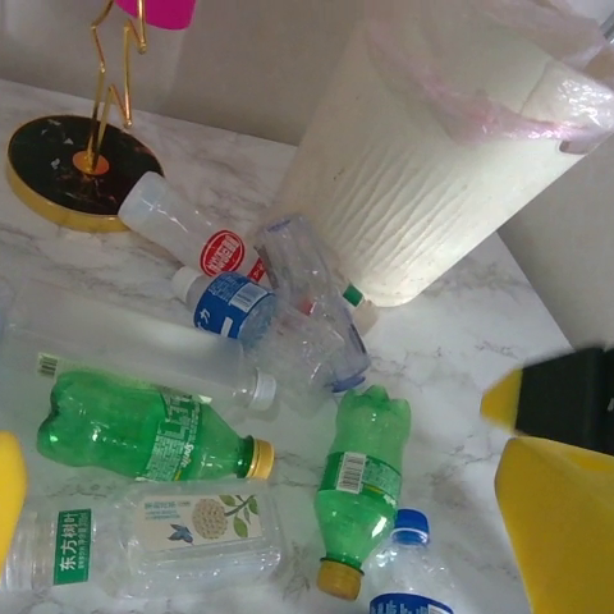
- gripper left or right of the yellow cap near (x=340, y=581)?
- left
- Would the green bottle near (x=357, y=495) be too far away for the gripper fingertips to reach if they can move at most 15 cm in a straight line?
- yes
- Along the gripper's pointing axis, does a displacement of 20 cm leave the fingertips short of the plane level with the yellow cap near (x=340, y=581)?
- no
